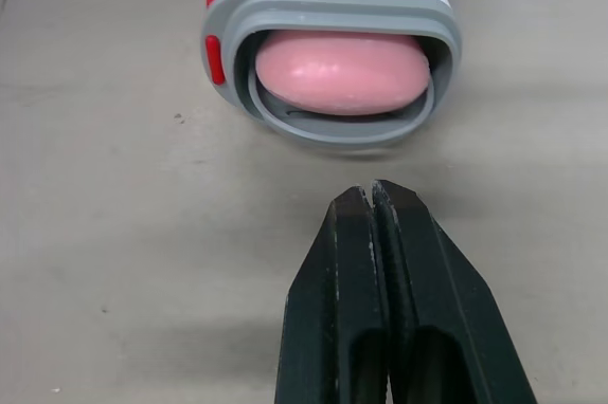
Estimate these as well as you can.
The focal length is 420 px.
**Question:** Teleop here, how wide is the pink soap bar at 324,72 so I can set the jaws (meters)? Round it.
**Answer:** about 0.02 meters

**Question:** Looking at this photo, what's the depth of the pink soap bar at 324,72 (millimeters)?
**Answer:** about 112 millimeters

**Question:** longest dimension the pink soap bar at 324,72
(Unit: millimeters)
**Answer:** about 49 millimeters

